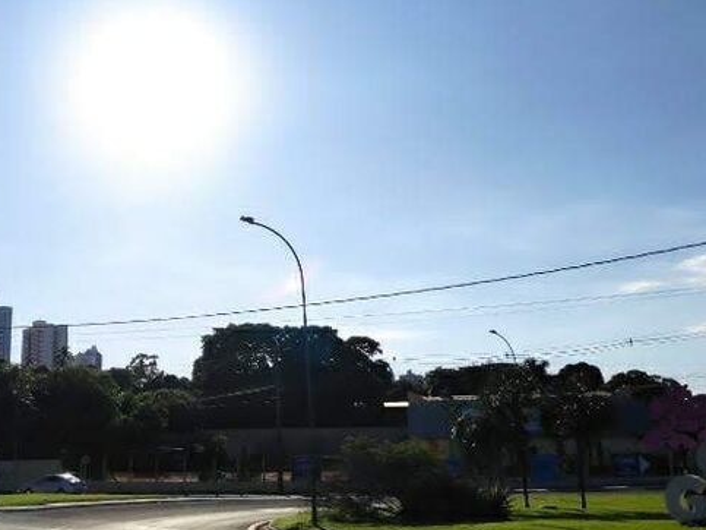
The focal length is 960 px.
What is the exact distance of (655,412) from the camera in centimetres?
4180

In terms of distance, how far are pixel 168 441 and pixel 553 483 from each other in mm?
31492

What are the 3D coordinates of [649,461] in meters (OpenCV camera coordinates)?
(20.50, 13.63, 70.10)

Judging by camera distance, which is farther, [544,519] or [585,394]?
[585,394]

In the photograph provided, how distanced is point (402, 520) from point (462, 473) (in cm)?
468

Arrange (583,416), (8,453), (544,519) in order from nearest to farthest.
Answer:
(544,519), (583,416), (8,453)

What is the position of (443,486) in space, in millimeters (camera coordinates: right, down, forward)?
(2955, 7361, 32972)

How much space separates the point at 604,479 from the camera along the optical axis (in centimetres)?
6613

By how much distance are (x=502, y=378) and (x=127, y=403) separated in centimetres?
4286

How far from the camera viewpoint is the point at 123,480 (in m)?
64.1

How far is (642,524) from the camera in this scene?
2659cm

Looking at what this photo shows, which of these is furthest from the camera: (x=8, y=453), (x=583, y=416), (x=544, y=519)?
(x=8, y=453)

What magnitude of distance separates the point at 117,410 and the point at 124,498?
24.0 m

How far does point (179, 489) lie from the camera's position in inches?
2278

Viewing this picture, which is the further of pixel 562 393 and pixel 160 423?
pixel 160 423

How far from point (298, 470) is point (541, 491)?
2415cm

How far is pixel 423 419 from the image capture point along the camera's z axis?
70868 millimetres

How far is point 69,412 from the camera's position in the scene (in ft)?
229

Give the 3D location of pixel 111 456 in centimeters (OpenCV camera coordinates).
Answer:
(-1803, 1424, 7151)

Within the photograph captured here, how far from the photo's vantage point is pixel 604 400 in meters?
42.3

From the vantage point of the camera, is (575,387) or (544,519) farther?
(575,387)

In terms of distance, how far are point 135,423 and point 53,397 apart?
6.34 metres

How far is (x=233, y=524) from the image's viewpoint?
32.9 metres
